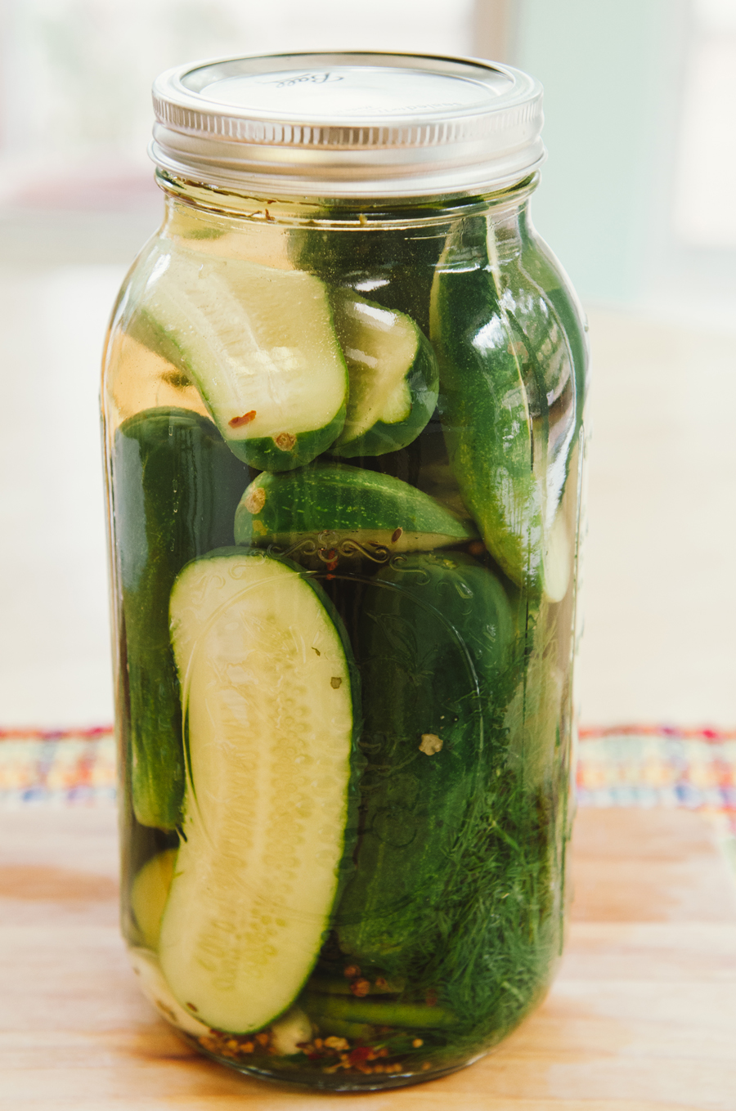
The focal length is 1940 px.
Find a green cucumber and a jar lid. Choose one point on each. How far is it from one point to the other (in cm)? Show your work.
Green cucumber: at (256, 786), depth ≈ 48.1 cm
Jar lid: at (347, 124), depth ≈ 43.0 cm
Difference across the image ≈ 15.5 cm
Depth difference = 48.1 - 43.0 = 5.1 cm
Distance = √(difference across the image² + depth difference²) = √(15.5² + 5.1²) = 16.3 cm
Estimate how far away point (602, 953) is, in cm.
59.5
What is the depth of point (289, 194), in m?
0.44
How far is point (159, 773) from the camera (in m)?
0.50
